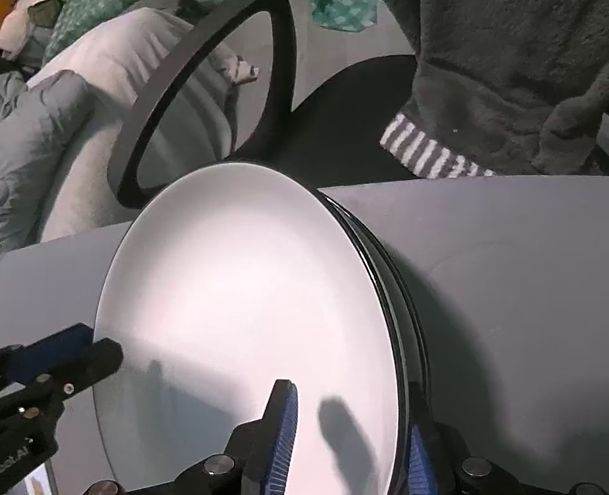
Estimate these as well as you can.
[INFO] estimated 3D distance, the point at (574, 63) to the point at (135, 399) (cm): 37.0
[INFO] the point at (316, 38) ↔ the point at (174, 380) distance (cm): 109.4
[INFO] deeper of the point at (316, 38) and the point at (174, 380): point at (316, 38)
